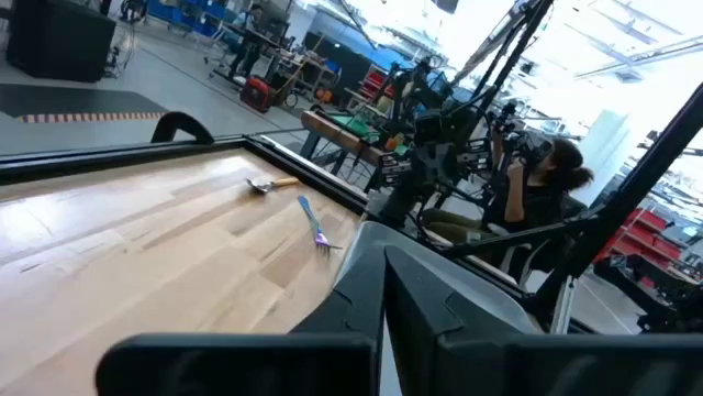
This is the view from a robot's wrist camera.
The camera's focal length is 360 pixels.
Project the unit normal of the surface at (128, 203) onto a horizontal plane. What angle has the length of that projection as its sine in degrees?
~0 degrees.
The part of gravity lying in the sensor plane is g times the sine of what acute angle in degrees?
~72 degrees.
